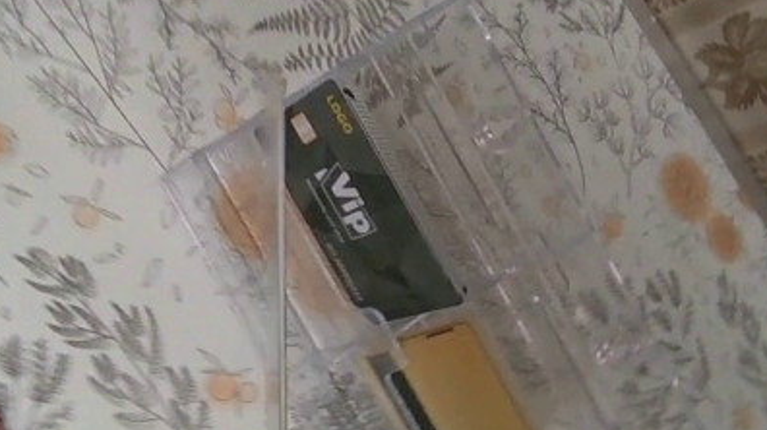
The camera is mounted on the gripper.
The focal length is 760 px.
Question: What length does the black card seen at [337, 183] have?
Answer: Probably 0.092 meters.

